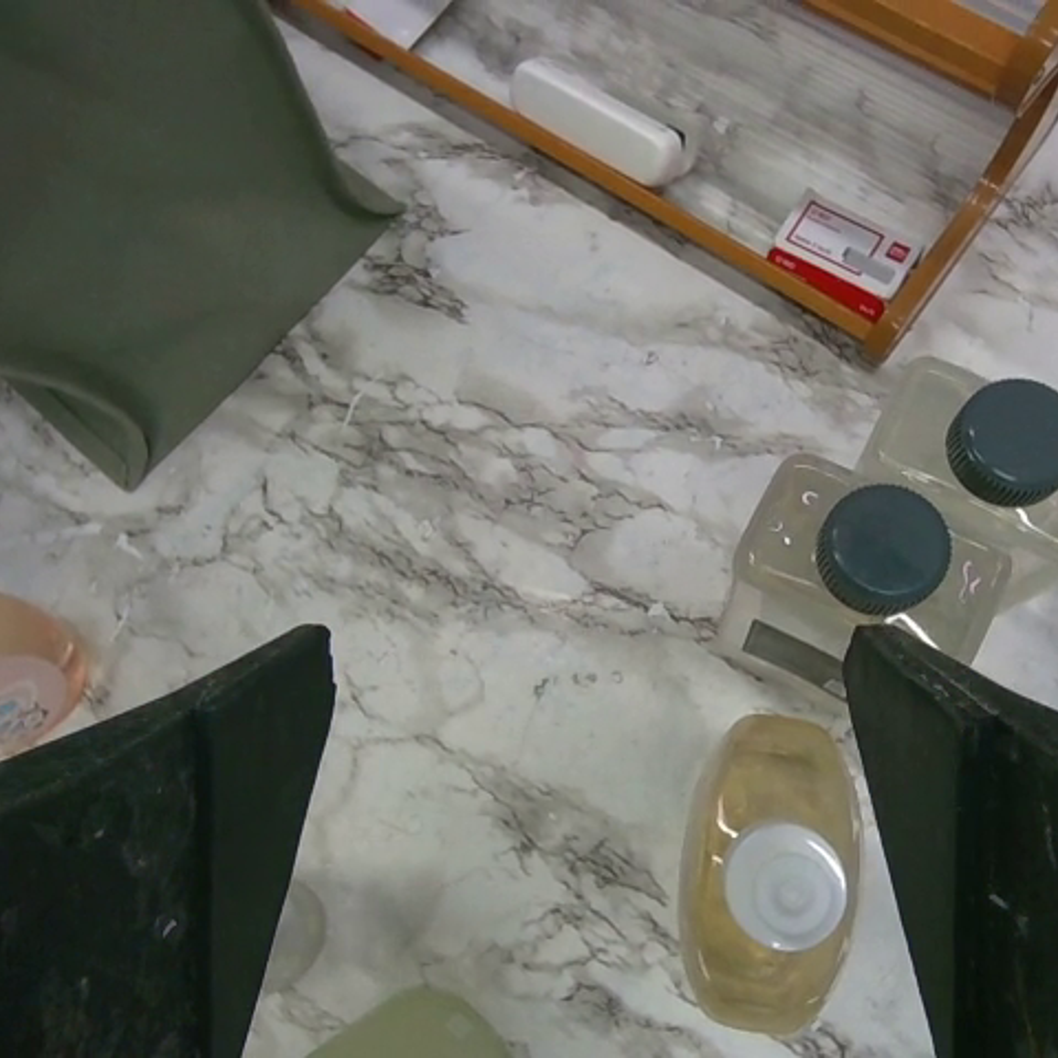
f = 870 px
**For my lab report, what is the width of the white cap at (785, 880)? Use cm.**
2.9 cm

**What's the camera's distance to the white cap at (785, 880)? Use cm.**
20.7 cm

